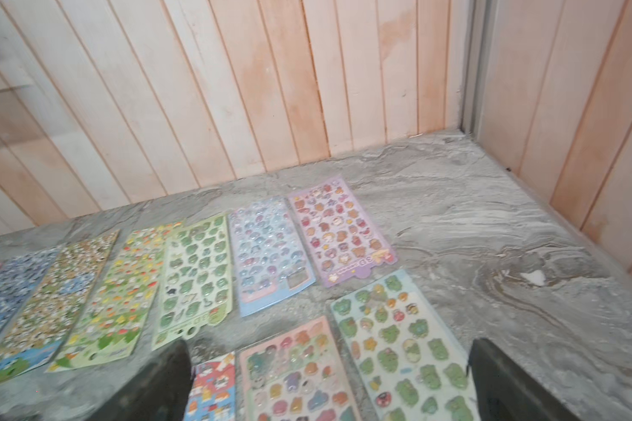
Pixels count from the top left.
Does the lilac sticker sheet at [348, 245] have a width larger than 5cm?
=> Yes
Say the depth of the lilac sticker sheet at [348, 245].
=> ~38.6cm
